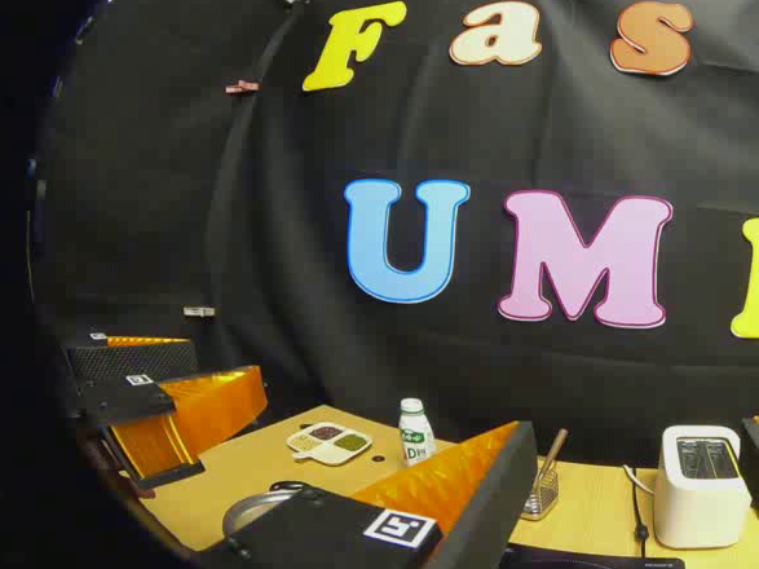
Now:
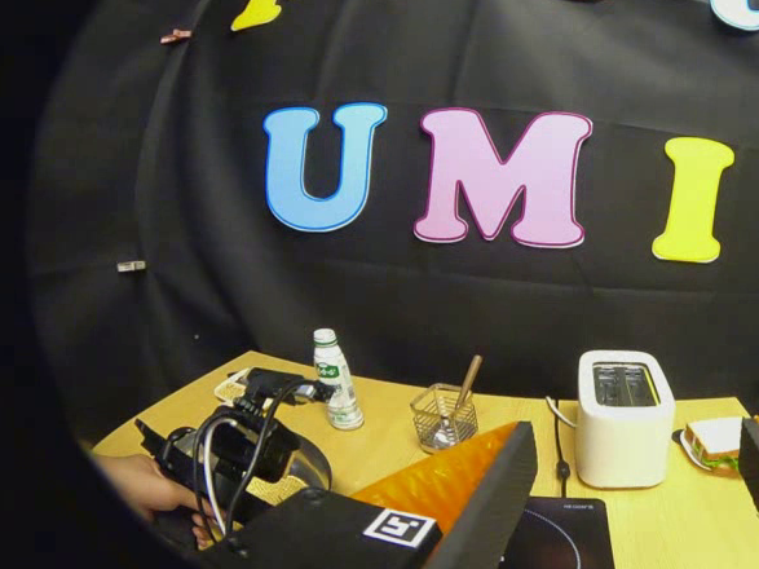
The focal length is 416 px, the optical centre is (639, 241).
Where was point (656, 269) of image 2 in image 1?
[734, 346]
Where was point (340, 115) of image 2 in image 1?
[423, 191]
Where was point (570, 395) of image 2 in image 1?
[651, 465]
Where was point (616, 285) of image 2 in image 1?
[696, 361]
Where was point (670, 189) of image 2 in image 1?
[748, 269]
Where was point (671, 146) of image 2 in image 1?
[749, 227]
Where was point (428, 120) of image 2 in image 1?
[511, 202]
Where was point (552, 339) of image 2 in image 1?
[635, 413]
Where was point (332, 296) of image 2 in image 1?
[414, 362]
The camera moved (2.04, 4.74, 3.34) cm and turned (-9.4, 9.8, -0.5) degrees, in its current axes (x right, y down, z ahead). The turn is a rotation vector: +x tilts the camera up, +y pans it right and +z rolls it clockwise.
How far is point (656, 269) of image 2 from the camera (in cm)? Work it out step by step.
Match in image 1: (734, 346)
Lens distortion: too large to triangulate
Depth ≈ 95.2 cm
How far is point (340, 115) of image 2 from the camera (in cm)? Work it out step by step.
Match in image 1: (423, 191)
Lens distortion: too large to triangulate
Depth ≈ 70.7 cm
